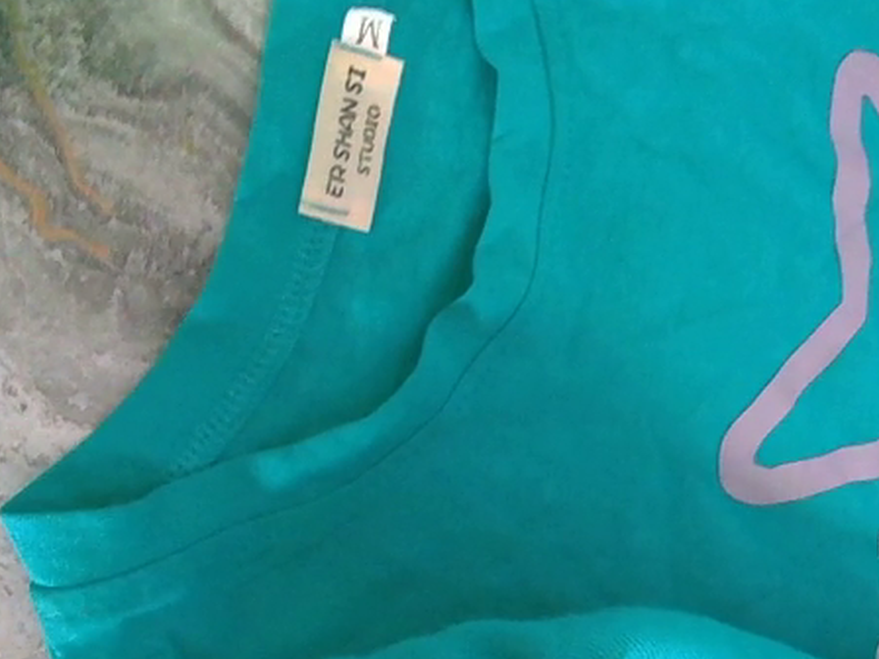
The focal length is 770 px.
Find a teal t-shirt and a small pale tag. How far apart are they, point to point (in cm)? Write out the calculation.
Teal t-shirt: at (715, 379), depth ≈ 21.1 cm
Small pale tag: at (361, 81), depth ≈ 17.0 cm
Offset across the image ≈ 10.9 cm
Depth offset = 21.1 − 17.0 = 4.1 cm
Distance = √(offset across the image² + depth offset²) = √(10.9² + 4.1²) = 11.6 cm
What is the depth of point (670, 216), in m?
0.20
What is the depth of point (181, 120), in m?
0.16
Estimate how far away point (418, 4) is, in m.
0.17
